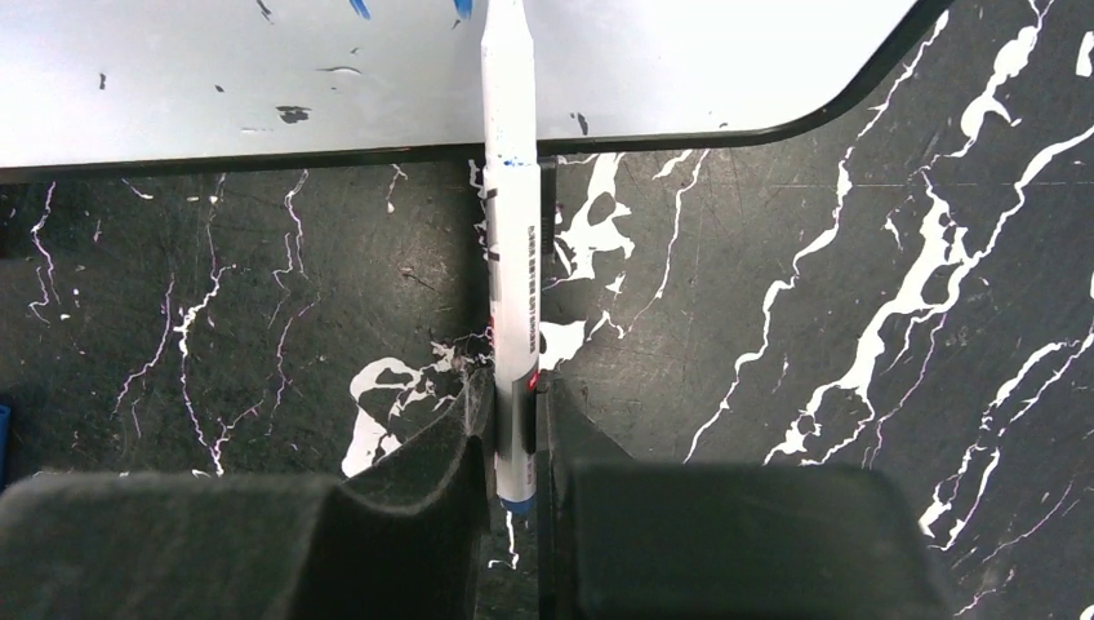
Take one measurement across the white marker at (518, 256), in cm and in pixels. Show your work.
Real size: about 1.0 cm
Opposite edges: (486, 257), (540, 256)
Size in pixels = sqrt((540 - 486)^2 + (257 - 256)^2) = 54 px
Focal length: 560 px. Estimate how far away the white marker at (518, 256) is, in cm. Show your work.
Distance from the camera = focal length * real size / size in pixels = 560 * 1.0 / 54 = 10.4 cm
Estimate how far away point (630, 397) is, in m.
0.177
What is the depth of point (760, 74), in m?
0.103
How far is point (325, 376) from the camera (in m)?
0.170
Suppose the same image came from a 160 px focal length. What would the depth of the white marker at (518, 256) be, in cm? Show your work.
Distance from the camera = focal length * real size / size in pixels = 160 * 1.0 / 54 = 3.0 cm
